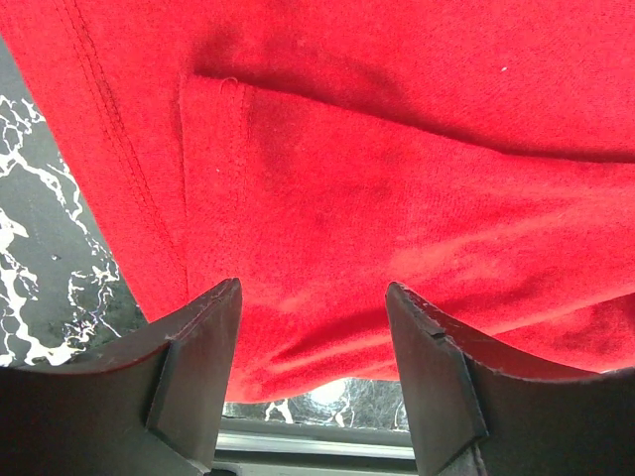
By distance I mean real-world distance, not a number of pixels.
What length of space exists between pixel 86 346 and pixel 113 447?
18.5cm

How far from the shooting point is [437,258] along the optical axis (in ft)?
0.60

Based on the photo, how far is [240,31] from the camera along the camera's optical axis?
144mm

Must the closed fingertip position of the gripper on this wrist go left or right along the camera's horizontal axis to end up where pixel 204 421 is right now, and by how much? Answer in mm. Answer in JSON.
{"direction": "left", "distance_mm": 29}

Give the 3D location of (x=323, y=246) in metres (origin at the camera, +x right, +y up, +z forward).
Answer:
(0.002, -0.002, 0.182)

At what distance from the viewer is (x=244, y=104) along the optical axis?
0.15 metres

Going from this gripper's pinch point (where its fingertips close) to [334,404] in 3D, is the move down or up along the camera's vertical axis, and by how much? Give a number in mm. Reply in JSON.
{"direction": "down", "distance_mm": 82}

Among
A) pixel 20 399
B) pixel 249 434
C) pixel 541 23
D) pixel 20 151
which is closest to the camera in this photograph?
pixel 20 399

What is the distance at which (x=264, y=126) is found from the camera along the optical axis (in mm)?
153

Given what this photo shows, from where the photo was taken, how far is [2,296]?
0.653 feet

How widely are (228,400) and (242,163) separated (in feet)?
0.43

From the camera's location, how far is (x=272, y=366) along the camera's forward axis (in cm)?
20.5

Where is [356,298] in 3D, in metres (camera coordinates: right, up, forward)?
(0.019, -0.029, 0.193)

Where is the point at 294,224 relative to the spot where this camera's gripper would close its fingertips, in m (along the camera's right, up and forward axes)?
(-0.009, 0.027, 0.029)

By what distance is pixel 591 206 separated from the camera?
170 mm

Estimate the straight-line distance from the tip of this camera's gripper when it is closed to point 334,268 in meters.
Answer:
0.04

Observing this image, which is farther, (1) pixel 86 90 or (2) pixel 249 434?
(2) pixel 249 434

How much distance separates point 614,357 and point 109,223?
26.0cm

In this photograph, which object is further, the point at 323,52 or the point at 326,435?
the point at 326,435

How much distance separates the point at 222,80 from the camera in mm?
146

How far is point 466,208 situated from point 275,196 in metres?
0.09

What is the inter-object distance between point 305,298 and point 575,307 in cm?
13.0

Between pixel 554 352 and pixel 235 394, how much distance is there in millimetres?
170

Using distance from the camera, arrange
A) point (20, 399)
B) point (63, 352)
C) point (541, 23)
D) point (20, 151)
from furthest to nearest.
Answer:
point (63, 352)
point (20, 151)
point (541, 23)
point (20, 399)

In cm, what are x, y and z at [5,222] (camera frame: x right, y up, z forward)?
(-14.8, 0.9, 18.0)

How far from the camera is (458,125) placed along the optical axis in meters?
0.16
